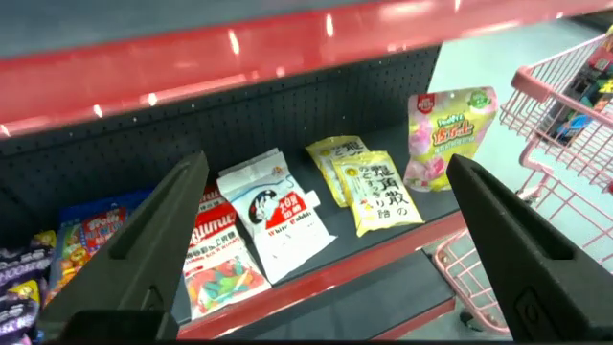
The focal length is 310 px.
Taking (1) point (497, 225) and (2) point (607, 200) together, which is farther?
(2) point (607, 200)

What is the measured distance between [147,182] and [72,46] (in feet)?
1.587

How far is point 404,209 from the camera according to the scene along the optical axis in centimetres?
60.0

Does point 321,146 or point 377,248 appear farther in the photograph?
point 321,146

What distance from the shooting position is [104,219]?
56.8cm

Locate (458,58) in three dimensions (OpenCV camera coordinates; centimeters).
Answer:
(121.9, -94.4, 245.3)

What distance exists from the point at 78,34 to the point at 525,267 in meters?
0.254

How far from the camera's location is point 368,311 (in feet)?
2.927

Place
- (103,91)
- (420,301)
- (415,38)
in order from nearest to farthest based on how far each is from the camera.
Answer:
(103,91) → (415,38) → (420,301)

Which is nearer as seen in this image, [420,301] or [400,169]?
[400,169]

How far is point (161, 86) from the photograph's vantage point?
0.200 m

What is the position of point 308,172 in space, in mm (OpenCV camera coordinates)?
(10, -14, 688)

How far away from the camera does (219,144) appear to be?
2.095ft

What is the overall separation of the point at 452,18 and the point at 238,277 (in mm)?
450

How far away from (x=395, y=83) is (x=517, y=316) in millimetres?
702

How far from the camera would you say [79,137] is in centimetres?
51.8

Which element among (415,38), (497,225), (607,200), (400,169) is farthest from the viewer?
(607,200)

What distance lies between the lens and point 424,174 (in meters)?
0.621

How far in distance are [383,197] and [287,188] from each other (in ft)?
0.614

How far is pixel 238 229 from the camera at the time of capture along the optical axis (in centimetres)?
56.0

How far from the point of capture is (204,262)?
0.509 meters

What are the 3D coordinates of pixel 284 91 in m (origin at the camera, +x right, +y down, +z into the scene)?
(-0.038, -0.172, 0.620)

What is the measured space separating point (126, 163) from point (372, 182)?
0.473m
